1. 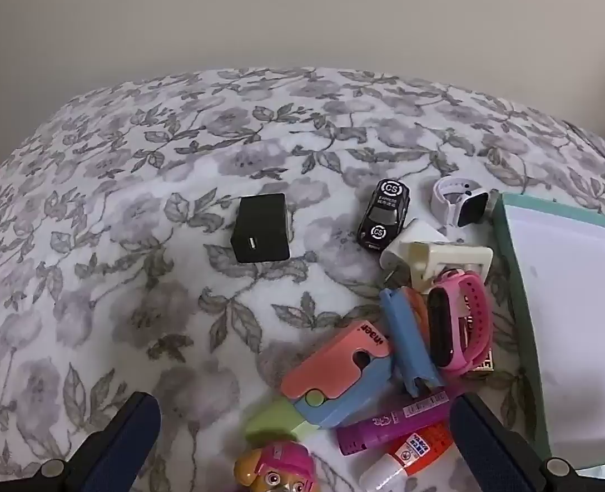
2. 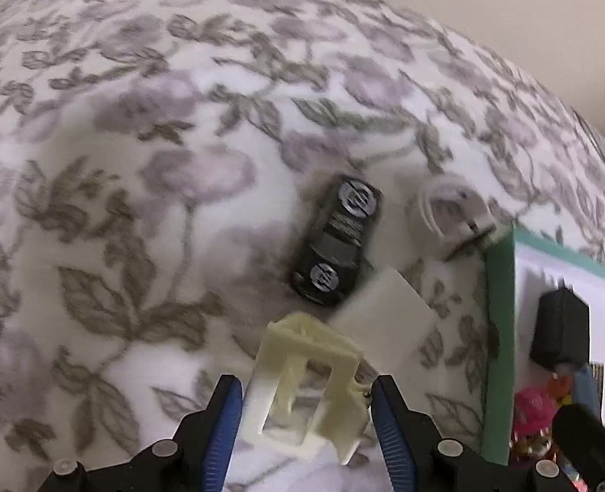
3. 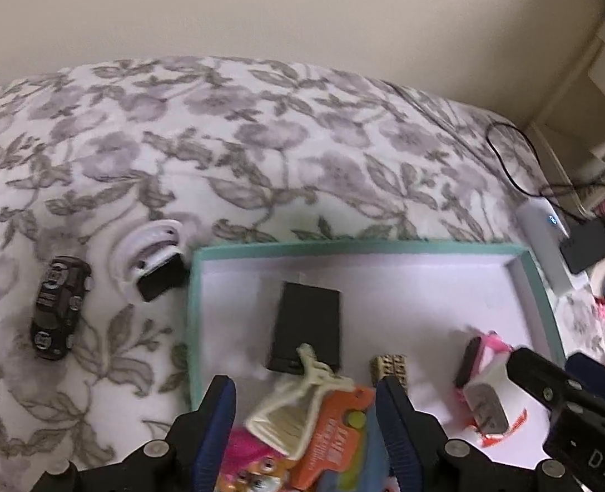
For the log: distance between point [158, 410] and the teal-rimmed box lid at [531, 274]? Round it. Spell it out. thirty-three centimetres
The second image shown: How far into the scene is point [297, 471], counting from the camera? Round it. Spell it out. fourteen centimetres
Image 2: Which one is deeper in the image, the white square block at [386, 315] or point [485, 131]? point [485, 131]
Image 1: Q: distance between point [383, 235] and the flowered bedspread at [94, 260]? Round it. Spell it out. twenty-six centimetres
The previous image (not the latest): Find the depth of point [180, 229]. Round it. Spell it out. seventeen centimetres
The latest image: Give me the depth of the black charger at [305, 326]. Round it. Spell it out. nineteen centimetres
